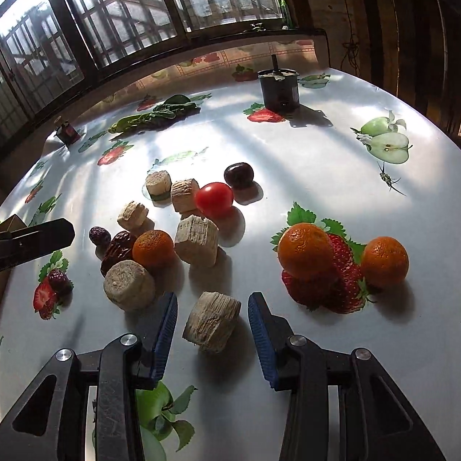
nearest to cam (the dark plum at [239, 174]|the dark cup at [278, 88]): The dark plum
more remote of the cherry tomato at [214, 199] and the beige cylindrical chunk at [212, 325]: The cherry tomato
